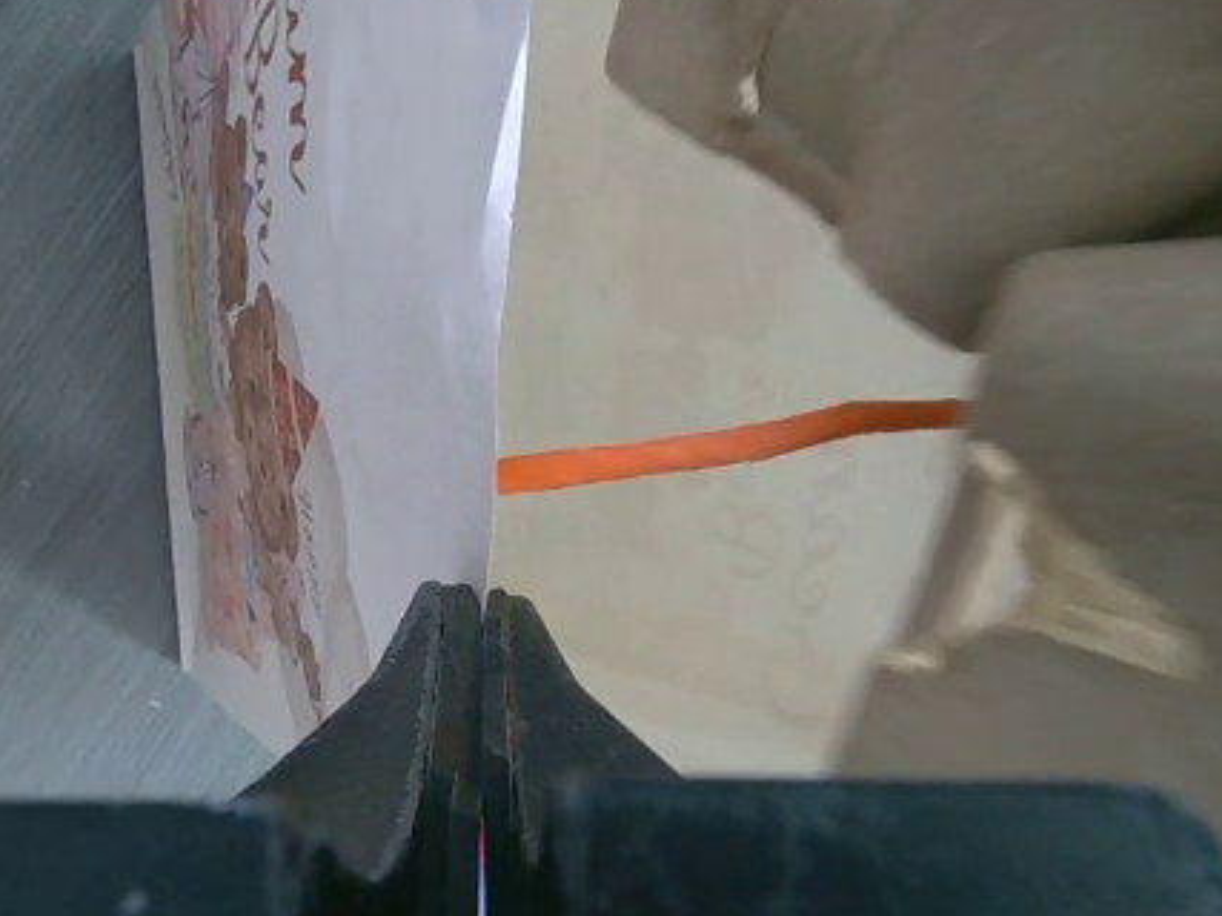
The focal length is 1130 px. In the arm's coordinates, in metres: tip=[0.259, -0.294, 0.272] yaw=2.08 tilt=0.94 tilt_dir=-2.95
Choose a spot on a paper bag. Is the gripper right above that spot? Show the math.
Paper bag: pixel (330, 58)
Where the gripper would land: (259, 540)
Error right in the image ≈ -0.010 m (measured parallel to the ground, though from here the point appears right of the landing spot)
Error up in the image ≈ 0.083 m
Image right, in the arm's axes = (cos(yaw), sin(yaw)) = (cos(2.08), sin(2.08)) = (-0.487, 0.873)
Image up, in the arm's axes = (-sin(yaw), cos(yaw)) = (-0.873, -0.487)
Move = error right × image right + error up × image up = -0.010 × (-0.487, 0.873) + 0.083 × (-0.873, -0.487) = (-0.068, -0.049) m
New position = tip + move = (0.259, -0.294) + (-0.068, -0.049) = (0.191, -0.343) m
Distance to move = √((-0.068)² + (-0.049)²) = 0.084 m
Lined up (within 0.02 m)? 0.084 ≥ 0.02, so no
